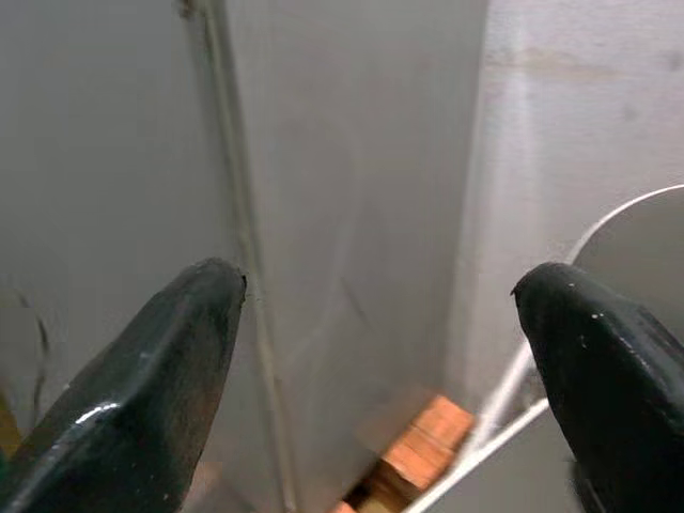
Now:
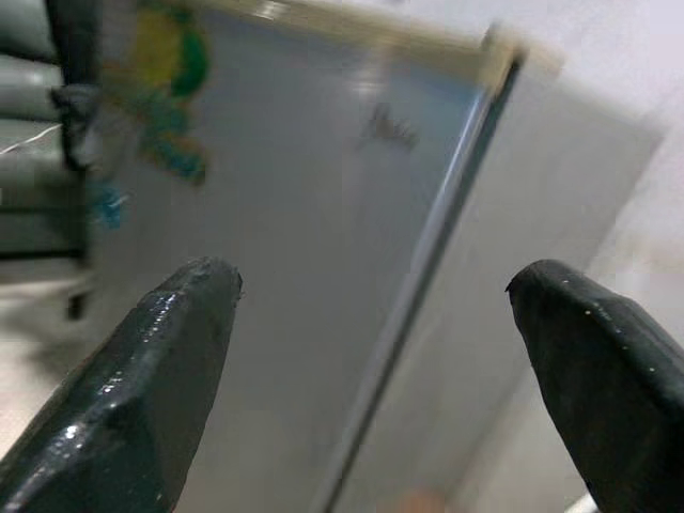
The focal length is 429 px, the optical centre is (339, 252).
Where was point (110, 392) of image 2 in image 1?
on the gripper
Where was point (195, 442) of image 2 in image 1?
on the gripper
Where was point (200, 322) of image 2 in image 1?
on the gripper
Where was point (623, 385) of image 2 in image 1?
on the gripper
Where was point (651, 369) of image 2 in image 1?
on the gripper
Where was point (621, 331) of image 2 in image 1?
on the gripper
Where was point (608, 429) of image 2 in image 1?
on the gripper
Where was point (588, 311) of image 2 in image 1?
on the gripper
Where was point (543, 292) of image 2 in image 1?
on the gripper
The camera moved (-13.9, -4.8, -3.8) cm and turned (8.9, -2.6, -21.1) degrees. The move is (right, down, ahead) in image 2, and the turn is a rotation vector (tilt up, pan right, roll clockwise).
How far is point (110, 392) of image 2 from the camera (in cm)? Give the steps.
Match in image 1: it moves with the camera, so can't triangulate
Depth by eye ≈ 5.7 cm
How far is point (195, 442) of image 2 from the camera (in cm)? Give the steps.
Match in image 1: it moves with the camera, so can't triangulate
Depth by eye ≈ 7.8 cm
